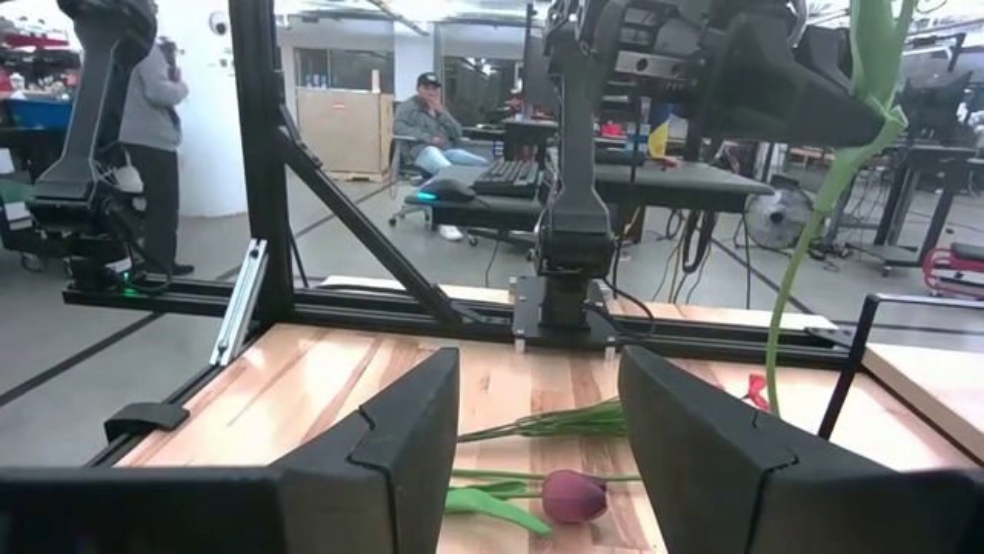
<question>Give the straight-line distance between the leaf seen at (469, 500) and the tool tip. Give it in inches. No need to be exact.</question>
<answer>11</answer>
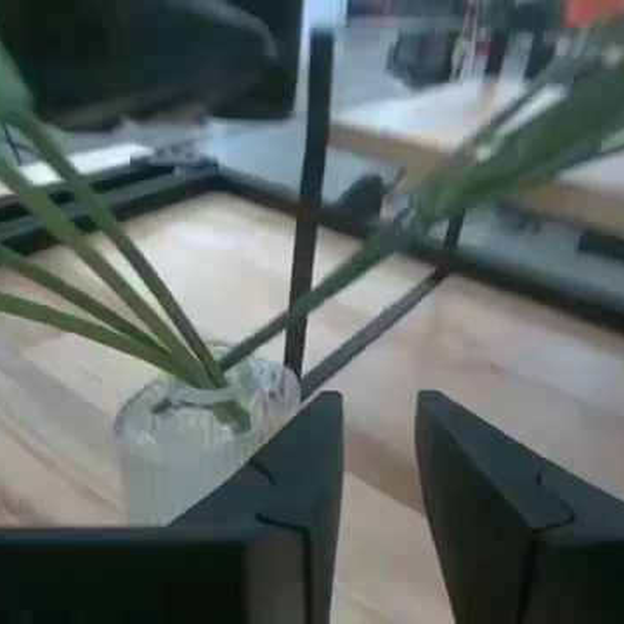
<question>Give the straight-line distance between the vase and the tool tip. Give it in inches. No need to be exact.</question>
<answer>4</answer>
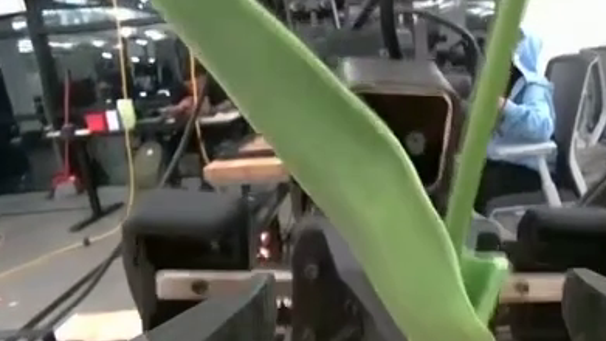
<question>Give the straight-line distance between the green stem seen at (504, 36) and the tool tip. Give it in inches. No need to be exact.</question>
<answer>2</answer>
